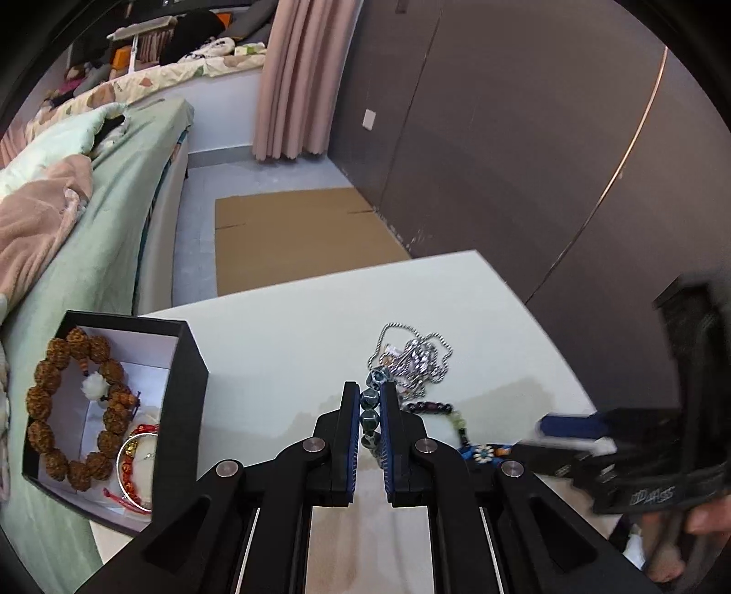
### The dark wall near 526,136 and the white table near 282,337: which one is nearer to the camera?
white table

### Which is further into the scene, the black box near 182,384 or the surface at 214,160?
surface at 214,160

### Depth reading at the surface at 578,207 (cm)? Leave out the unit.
44.5

